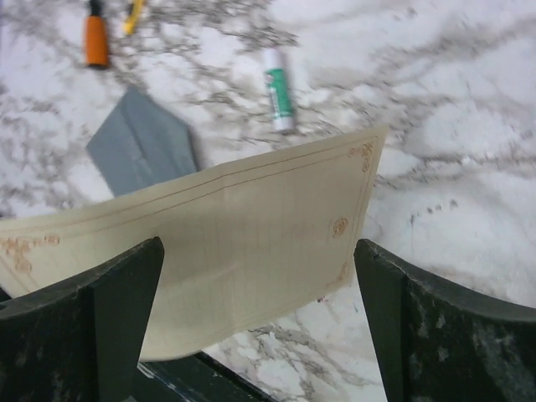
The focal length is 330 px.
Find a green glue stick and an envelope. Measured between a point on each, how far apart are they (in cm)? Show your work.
Green glue stick: pixel (276, 88), depth ≈ 32.1 cm
Envelope: pixel (142, 142), depth ≈ 42.9 cm
Offset in the image plane ≈ 17.7 cm
Depth offset = 42.9 − 32.1 = 10.8 cm
Total distance = √(offset in the image plane² + depth offset²) = √(17.7² + 10.8²) = 20.7 cm
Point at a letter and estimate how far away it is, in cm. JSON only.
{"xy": [227, 243], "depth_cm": 17.5}
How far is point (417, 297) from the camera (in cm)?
8.6
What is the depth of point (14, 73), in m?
0.545
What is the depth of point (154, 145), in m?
0.419
